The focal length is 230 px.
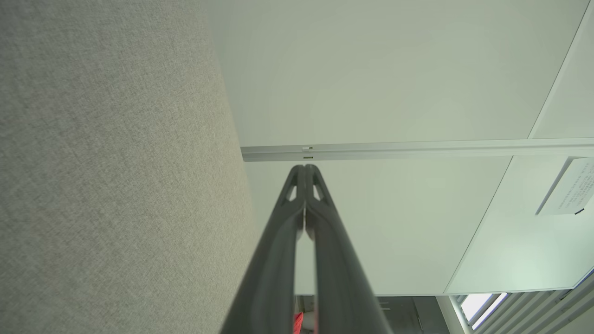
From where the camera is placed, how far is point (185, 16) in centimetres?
25.9

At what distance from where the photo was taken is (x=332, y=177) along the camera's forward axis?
2.788ft

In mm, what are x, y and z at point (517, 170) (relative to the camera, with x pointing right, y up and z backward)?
(776, -47, -762)

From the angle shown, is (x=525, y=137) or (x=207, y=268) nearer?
(x=207, y=268)

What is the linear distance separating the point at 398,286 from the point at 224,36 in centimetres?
141.6

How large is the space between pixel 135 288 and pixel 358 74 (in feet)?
2.175

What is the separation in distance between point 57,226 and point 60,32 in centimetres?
11.4

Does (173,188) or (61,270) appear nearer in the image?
(61,270)

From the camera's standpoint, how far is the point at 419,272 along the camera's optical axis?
1116 millimetres

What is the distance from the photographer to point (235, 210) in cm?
39.2

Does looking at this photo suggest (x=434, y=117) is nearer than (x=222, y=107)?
No

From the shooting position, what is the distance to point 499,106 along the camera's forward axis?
65.8cm

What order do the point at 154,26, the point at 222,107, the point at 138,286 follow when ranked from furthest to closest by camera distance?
the point at 222,107 > the point at 154,26 > the point at 138,286

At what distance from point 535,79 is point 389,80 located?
417 millimetres

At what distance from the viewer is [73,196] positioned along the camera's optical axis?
0.427 feet

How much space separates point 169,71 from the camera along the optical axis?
0.735 ft

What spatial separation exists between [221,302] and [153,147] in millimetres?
251

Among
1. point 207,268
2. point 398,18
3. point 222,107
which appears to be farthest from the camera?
point 398,18

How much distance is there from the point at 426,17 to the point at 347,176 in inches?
20.90

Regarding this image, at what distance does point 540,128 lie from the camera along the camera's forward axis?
68.0 cm

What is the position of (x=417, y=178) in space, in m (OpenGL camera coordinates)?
(0.440, -0.078, -0.820)

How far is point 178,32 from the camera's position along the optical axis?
0.243 meters

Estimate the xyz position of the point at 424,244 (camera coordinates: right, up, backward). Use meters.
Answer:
(0.576, -0.399, -1.002)
